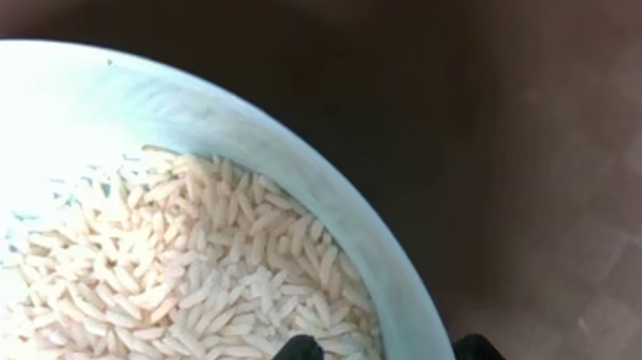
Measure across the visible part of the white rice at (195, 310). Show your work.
Physical span ≈ 6.8 cm
Opposite edges: (10, 301), (377, 320)
Apparent span = √((377 − 10)² + (320 − 301)²) = 367 px
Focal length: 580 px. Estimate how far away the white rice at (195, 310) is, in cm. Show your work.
Depth = focal length × physical span / apparent span = 580 × 6.8 / 367 = 10.7 cm
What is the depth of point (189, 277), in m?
0.107
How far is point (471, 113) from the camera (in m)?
0.123
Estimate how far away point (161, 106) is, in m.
0.096
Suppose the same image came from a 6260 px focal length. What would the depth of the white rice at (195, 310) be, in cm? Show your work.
Depth = focal length × physical span / apparent span = 6260 × 6.8 / 367 = 116.0 cm
